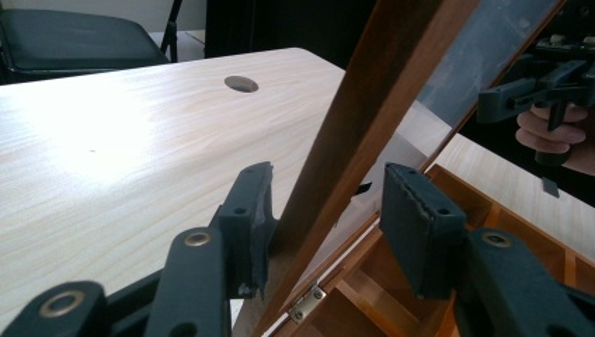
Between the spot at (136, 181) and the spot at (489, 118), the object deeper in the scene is the spot at (136, 181).
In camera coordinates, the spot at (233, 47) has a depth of 146.9 centimetres.
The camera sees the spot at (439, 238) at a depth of 6.8 centimetres.
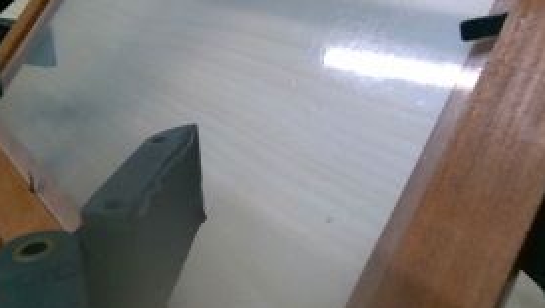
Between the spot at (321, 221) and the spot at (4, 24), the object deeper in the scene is the spot at (4, 24).
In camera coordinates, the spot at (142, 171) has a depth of 8.1 centimetres.
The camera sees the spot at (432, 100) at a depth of 16.4 centimetres.
